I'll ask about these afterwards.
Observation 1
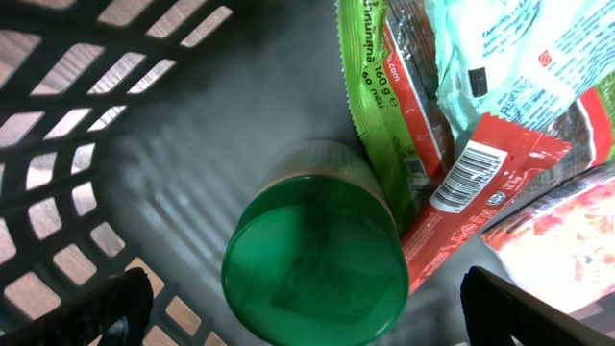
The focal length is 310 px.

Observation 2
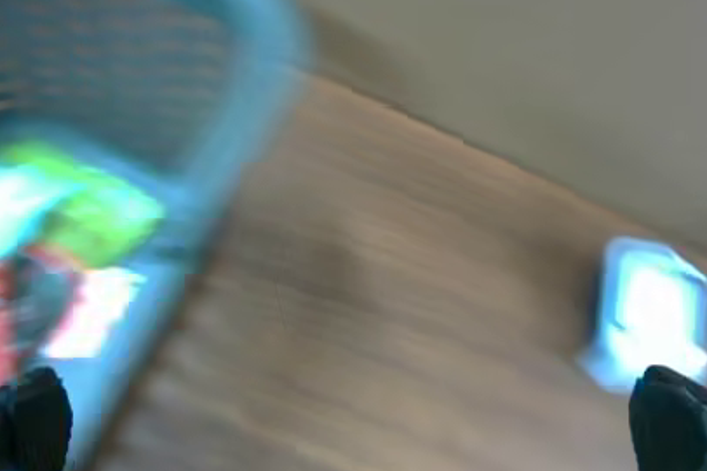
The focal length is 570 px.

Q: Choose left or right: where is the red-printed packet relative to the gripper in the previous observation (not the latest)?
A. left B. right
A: B.
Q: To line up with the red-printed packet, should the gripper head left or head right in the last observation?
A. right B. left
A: B.
